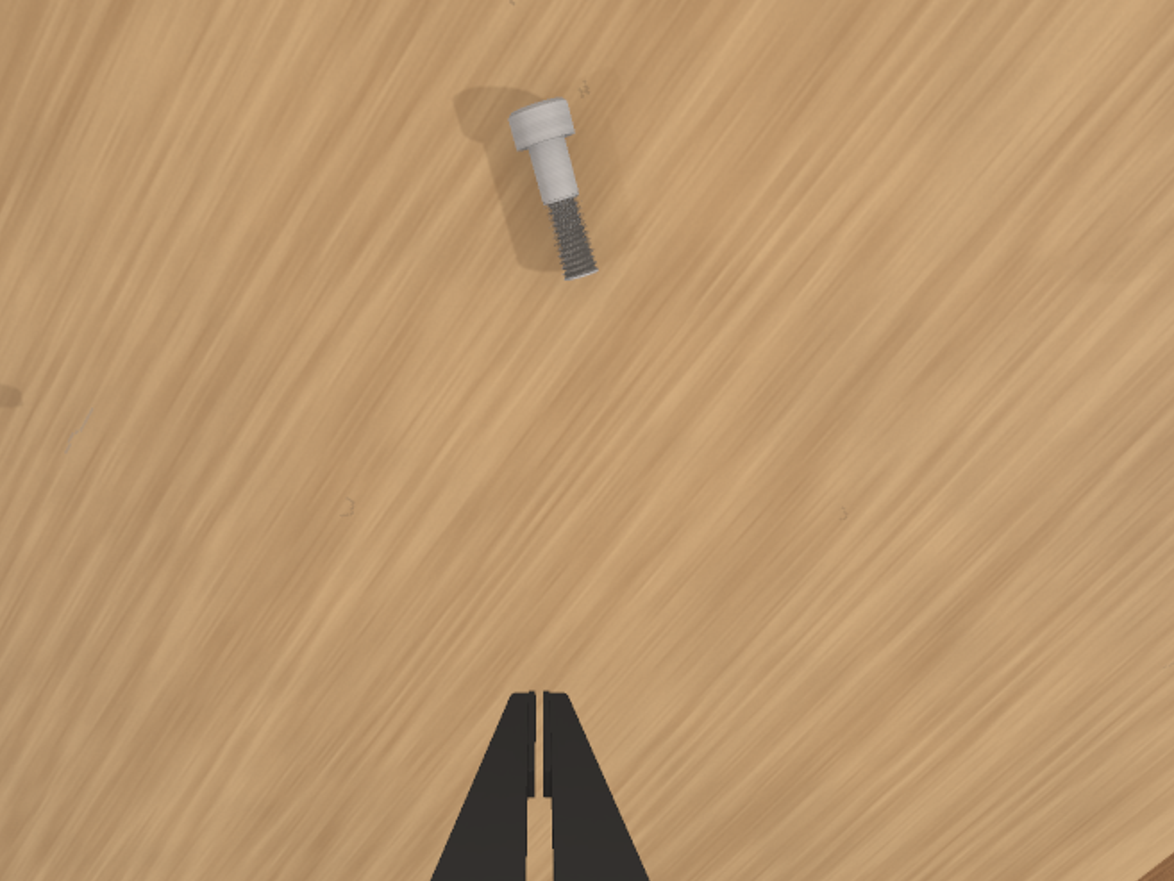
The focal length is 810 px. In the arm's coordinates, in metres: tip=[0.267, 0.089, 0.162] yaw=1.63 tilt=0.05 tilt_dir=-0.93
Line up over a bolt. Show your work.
Bolt: at (554, 177)
Spot straight below the gripper: (553, 484)
Gap right in the picture ≈ 0.000 m
Gap up in the picture ≈ 0.070 m
Picture right, in the arm's axes = (cos(yaw), sin(yaw)) = (cos(1.63), sin(1.63)) = (-0.059, 0.998)
Picture up, in the arm's axes = (-sin(yaw), cos(yaw)) = (-0.998, -0.059)
Move = gap right × picture right + gap up × picture up = 0.000 × (-0.059, 0.998) + 0.070 × (-0.998, -0.059) = (-0.070, -0.004) m
Goal = tip + move = (0.267, 0.089) + (-0.070, -0.004) = (0.197, 0.085) m
Distance to move = √((-0.070)² + (-0.004)²) = 0.070 m
Lined up already (within 0.02 m)? 0.070 ≥ 0.02, so no
